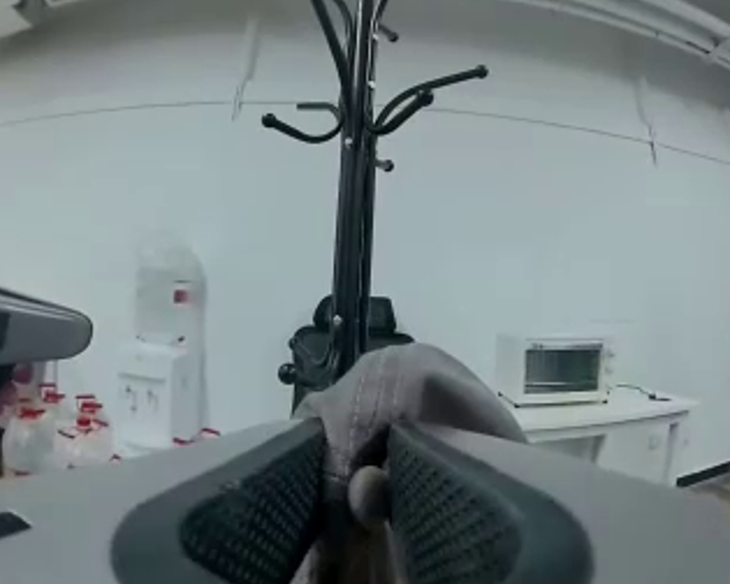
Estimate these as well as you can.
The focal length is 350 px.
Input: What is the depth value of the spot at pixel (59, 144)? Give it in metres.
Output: Around 1.71 m
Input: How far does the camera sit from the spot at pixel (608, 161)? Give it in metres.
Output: Around 1.81 m
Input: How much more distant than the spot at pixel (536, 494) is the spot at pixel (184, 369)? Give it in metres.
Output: Around 1.49 m
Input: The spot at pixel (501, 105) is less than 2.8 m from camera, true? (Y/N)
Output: Y
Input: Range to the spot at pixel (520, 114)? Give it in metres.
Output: Around 1.80 m
